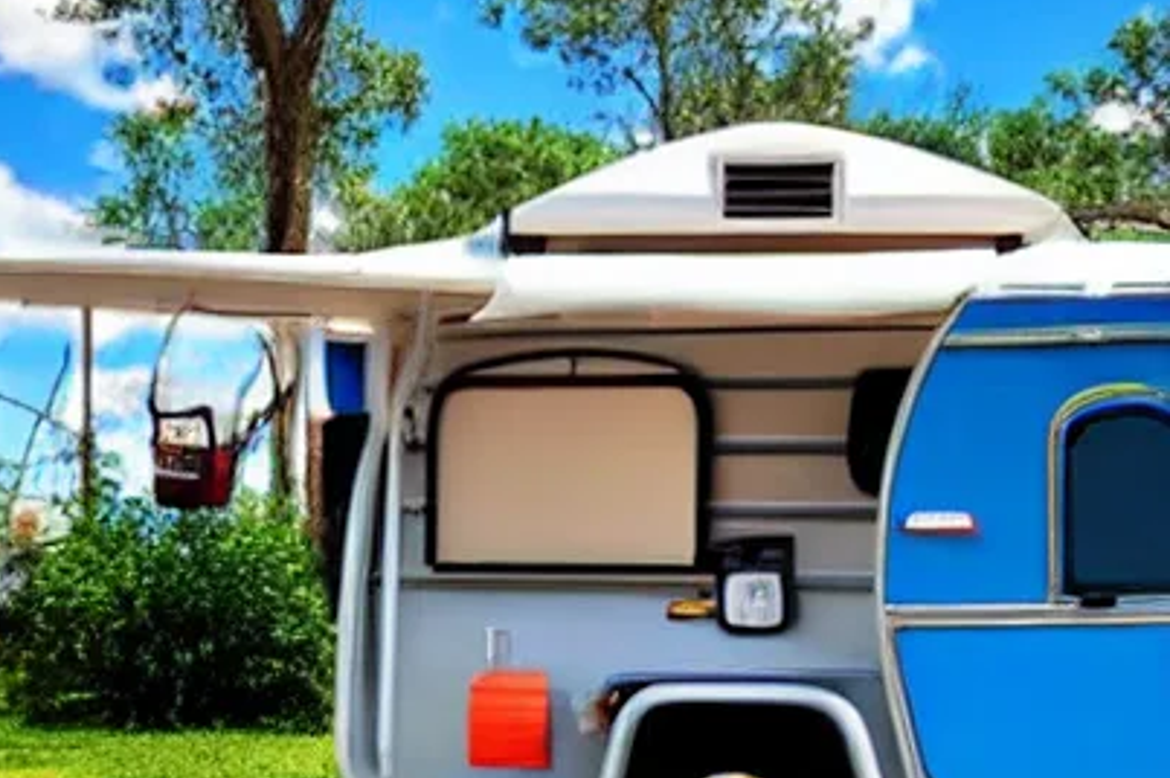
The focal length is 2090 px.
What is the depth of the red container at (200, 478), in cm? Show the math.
Edge pixels: (153, 478), (235, 478)
Real size ≈ 32.9 cm
Apparent size = 235 - 153 = 82 px
Distance from the camera = focal length · real size / apparent size = 2090 · 32.9 / 82 = 838.5 cm
